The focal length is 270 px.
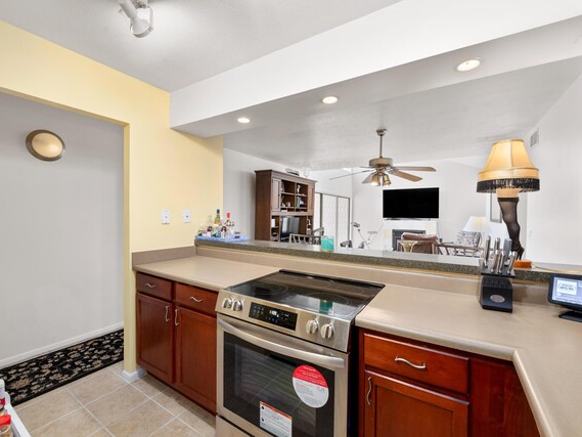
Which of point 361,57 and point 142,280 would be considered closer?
point 361,57

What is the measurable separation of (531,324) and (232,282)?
140cm

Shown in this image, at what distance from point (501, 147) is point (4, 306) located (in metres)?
3.58

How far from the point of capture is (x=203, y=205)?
2.65 meters

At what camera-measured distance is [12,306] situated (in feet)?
7.12

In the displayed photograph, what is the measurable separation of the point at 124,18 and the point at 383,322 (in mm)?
1992

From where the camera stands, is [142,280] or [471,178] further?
[471,178]

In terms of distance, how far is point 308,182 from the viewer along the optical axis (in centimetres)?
533

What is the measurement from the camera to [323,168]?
239 inches

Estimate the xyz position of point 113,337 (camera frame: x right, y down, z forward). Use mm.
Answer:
(-1805, 1204, 2713)

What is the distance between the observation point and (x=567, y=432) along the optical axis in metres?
0.53

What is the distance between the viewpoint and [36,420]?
164cm

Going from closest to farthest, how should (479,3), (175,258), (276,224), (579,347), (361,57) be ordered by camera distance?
(579,347), (479,3), (361,57), (175,258), (276,224)

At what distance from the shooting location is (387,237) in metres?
7.23

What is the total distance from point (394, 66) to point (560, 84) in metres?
1.75

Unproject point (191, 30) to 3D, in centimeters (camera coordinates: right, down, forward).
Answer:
(-56, -107, 153)

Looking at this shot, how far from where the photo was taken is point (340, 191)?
291 inches

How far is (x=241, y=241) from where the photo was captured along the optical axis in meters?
2.51

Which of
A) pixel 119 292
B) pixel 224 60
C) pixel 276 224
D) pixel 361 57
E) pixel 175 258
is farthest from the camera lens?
pixel 276 224

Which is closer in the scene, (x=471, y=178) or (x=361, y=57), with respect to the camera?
(x=361, y=57)

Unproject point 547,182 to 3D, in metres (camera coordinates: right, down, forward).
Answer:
(2.30, -0.32, 2.43)

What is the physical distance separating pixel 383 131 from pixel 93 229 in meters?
3.34

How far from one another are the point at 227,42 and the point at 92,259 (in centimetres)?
241
